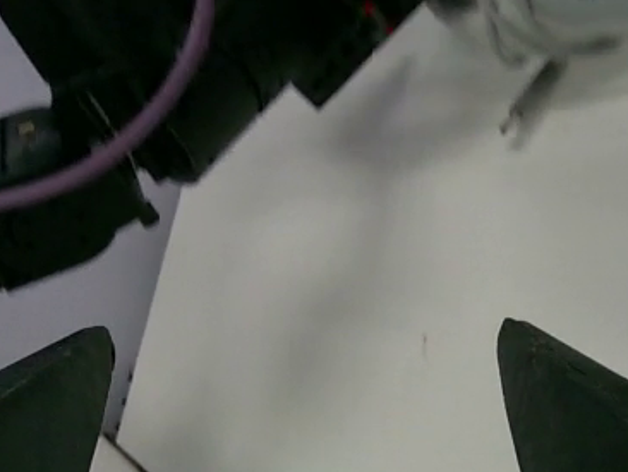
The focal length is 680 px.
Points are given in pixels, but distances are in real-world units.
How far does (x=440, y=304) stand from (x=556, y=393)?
0.281 meters

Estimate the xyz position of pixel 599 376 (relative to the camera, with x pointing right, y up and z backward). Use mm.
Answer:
(46, -22, -106)

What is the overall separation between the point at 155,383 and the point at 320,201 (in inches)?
11.54

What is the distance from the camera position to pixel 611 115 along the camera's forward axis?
1.071 ft

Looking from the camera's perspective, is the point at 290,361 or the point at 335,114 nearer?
the point at 290,361

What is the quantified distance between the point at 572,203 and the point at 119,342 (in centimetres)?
62.1

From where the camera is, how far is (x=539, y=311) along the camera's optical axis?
33.3 centimetres

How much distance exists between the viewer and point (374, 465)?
0.401m

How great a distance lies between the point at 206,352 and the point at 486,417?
32.6 cm

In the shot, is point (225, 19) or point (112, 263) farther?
point (112, 263)

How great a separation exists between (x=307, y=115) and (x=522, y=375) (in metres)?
0.455

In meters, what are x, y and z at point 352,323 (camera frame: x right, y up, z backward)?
(0.026, -0.059, -0.452)

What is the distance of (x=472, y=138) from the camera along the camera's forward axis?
403 mm

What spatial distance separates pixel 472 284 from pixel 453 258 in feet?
0.073

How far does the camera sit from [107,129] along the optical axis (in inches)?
11.83

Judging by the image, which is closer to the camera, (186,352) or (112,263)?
(186,352)

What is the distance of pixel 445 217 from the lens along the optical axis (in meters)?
0.405

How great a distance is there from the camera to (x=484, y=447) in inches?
13.37

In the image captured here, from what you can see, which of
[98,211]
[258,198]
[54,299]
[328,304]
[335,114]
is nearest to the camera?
[98,211]

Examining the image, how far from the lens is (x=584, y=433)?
0.099 metres

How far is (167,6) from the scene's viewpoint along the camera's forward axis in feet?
0.933

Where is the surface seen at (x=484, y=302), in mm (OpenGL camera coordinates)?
(92, -36, -363)

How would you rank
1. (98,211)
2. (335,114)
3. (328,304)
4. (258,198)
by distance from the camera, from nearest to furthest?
1. (98,211)
2. (328,304)
3. (335,114)
4. (258,198)
